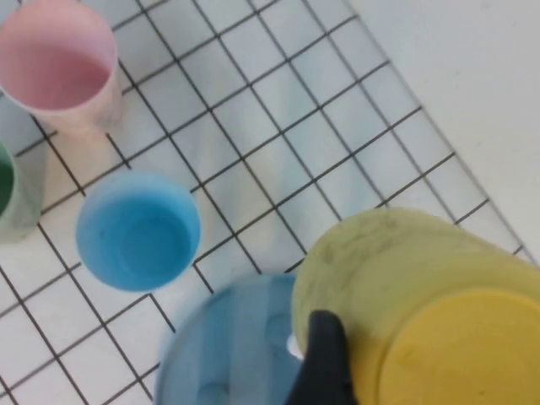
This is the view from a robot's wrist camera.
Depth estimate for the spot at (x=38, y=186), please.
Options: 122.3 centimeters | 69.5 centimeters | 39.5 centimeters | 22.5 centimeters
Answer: 39.5 centimeters
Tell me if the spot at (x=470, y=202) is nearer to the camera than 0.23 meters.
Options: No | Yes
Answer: No
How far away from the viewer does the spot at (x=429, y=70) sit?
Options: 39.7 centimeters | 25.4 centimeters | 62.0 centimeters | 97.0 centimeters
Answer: 39.7 centimeters
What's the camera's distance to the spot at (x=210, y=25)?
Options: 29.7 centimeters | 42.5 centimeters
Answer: 42.5 centimeters
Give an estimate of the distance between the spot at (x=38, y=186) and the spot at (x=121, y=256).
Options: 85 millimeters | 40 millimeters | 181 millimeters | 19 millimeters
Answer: 85 millimeters
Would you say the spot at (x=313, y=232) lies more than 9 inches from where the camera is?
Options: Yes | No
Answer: Yes
